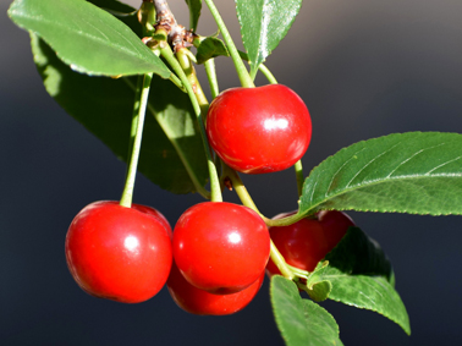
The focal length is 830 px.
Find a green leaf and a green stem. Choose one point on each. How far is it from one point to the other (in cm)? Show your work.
Green leaf: at (434, 176), depth ≈ 16.0 cm
Green stem: at (198, 114), depth ≈ 16.7 cm
Difference in the image plane ≈ 4.8 cm
Depth difference = 16.7 − 16.0 = 0.7 cm
Straight-line distance = √(difference in the image plane² + depth difference²) = √(4.8² + 0.7²) = 4.9 cm
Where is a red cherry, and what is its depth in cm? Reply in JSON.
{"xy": [120, 251], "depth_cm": 15.8}
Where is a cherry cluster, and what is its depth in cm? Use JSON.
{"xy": [208, 229], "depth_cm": 15.6}
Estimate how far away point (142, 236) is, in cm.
16.0
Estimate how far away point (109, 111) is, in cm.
20.9
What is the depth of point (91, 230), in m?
0.158
